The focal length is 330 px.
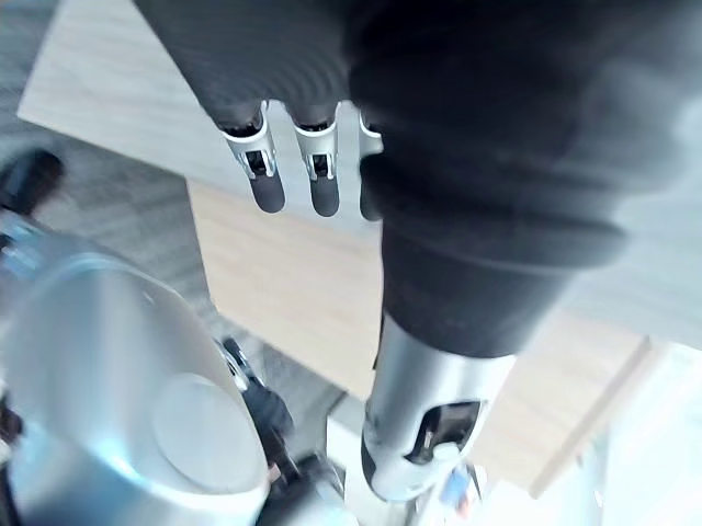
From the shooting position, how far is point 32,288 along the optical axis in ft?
0.645

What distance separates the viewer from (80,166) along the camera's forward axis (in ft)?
1.969

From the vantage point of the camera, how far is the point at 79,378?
0.155 meters

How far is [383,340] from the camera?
76mm

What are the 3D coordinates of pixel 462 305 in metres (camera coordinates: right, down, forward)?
(0.017, 0.005, 0.055)

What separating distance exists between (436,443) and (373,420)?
0.019m

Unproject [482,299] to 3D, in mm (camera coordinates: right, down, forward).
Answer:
(19, 4, 53)

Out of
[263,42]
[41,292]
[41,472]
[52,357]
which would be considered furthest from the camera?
[41,292]

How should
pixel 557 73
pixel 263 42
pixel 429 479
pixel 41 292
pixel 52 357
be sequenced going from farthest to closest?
1. pixel 41 292
2. pixel 52 357
3. pixel 429 479
4. pixel 263 42
5. pixel 557 73

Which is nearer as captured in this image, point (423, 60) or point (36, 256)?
point (423, 60)

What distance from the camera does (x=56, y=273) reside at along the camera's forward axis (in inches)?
7.93

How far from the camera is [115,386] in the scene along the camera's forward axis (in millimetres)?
155

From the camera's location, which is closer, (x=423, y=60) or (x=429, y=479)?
(x=423, y=60)

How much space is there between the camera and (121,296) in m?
0.199

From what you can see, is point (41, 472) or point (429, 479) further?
point (41, 472)

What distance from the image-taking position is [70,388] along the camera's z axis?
0.151 metres

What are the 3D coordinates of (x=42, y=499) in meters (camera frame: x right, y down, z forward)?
(-0.130, 0.093, 0.132)

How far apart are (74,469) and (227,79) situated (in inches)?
6.30

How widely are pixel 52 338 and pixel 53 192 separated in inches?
22.98

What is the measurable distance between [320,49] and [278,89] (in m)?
0.019

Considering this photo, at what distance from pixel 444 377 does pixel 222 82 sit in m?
0.078

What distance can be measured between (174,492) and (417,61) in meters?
0.168

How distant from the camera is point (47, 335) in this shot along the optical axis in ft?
0.567
